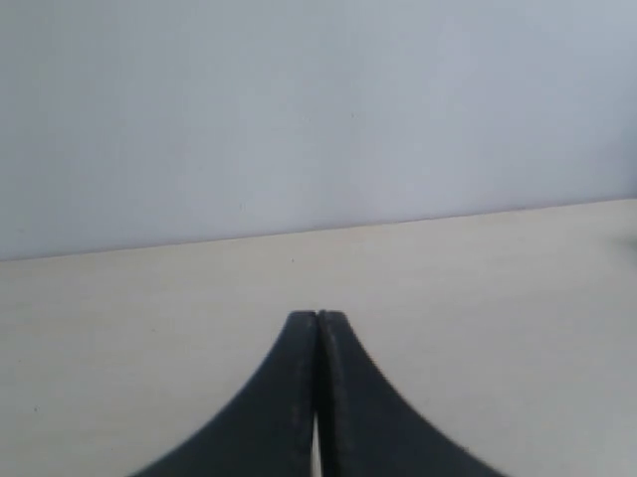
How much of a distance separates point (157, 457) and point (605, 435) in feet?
1.139

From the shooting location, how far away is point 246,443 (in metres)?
0.065

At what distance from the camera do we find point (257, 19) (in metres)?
0.573

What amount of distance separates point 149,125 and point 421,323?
390 millimetres

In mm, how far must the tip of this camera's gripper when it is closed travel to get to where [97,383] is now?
357

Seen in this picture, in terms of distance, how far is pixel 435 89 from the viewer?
684mm

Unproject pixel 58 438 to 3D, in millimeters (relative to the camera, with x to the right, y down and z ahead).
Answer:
(-185, 160, 355)

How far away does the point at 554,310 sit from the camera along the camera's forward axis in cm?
55.9

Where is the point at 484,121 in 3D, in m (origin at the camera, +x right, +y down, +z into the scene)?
(0.249, -0.141, 0.731)

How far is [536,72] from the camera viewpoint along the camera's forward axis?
0.719 meters

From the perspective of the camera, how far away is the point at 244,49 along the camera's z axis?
0.584 meters

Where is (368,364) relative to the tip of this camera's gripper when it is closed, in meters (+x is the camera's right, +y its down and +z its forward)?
(0.008, -0.004, -0.028)

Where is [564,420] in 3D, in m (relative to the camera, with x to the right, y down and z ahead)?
(0.205, 0.169, 0.408)

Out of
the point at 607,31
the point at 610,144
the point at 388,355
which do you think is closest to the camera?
the point at 388,355

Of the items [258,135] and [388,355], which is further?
[258,135]

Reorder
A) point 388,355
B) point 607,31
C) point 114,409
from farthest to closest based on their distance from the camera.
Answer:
point 607,31
point 388,355
point 114,409

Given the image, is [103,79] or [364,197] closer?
[103,79]

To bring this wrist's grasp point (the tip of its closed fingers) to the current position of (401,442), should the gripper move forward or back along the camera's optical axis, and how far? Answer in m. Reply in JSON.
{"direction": "back", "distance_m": 0.053}

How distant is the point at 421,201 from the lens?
0.764m

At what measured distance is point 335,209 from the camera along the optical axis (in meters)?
0.723

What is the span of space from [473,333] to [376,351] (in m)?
0.110

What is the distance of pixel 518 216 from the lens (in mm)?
815

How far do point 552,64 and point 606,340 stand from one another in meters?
0.410

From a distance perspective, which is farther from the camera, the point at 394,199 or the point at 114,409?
the point at 394,199

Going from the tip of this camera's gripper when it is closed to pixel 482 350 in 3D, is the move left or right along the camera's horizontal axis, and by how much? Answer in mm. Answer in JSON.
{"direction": "right", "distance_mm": 161}

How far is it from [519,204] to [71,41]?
2.270 feet
